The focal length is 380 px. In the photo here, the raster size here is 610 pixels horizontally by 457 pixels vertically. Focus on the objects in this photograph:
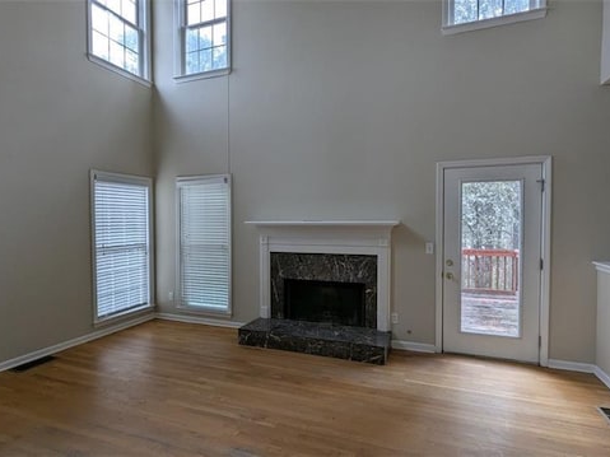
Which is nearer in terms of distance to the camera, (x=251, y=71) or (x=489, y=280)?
(x=489, y=280)

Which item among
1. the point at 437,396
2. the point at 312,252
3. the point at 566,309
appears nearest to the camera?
the point at 437,396

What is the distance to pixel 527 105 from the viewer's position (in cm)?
366

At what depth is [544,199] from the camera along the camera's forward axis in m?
3.62

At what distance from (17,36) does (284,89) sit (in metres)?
2.72

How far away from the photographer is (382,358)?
373cm

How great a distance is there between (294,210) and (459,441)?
2.97 m

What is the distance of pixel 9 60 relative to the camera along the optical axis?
3715mm

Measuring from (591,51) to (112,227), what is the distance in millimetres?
5519

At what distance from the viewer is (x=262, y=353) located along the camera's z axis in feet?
13.4

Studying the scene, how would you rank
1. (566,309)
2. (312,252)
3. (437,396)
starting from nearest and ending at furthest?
(437,396) < (566,309) < (312,252)

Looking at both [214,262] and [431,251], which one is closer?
[431,251]

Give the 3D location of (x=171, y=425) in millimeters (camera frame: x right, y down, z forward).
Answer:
(-924, 1367, 2655)

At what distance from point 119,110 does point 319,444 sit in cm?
457

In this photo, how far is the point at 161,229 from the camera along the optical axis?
548 cm

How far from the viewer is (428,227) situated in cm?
405

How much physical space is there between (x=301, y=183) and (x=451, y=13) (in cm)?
243

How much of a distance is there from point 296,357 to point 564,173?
318cm

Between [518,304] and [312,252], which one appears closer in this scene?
[518,304]

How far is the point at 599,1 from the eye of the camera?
11.3 ft

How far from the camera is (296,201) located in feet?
15.3

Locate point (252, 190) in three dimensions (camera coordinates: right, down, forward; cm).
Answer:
(-67, -49, 490)

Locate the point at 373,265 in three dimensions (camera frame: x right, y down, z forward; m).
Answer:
(0.78, 0.41, 4.26)
